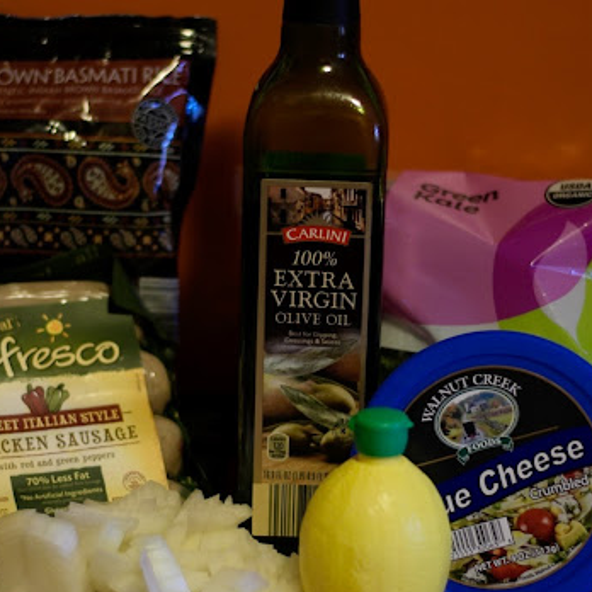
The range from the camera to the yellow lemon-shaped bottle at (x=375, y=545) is 68.0 centimeters.
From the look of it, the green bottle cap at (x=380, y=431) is 68.9 centimeters from the camera.
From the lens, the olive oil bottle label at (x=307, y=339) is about 77.0 centimeters away.
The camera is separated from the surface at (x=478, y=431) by 74.3 centimeters.
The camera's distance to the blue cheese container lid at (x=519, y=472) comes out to 74.0 centimeters.
